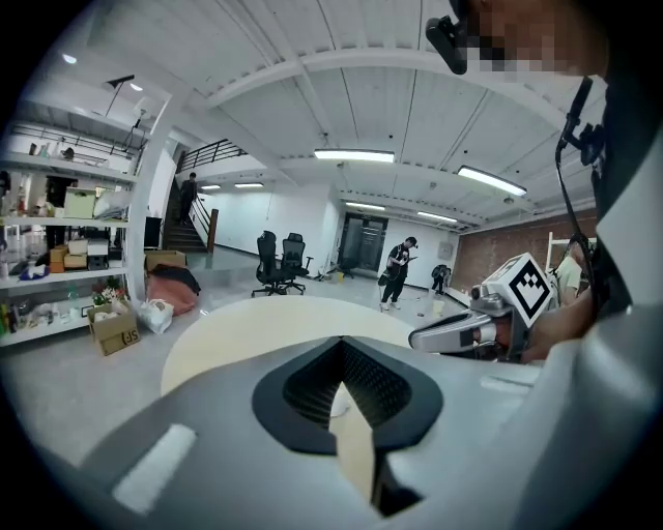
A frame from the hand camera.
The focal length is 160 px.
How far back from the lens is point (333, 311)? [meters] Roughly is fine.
roughly 0.8 m
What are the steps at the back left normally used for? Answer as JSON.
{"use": "walking up and down between floors"}
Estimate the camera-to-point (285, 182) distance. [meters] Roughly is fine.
roughly 4.2 m
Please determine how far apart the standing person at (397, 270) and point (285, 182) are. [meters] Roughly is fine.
roughly 3.9 m
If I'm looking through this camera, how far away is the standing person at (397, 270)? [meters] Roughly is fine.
roughly 3.1 m
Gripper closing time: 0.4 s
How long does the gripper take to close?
The gripper takes 0.4 s to close.
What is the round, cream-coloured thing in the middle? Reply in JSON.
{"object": "table"}
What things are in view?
Table, office chairs, shelves, boxes, stairs, people, lights, gripper
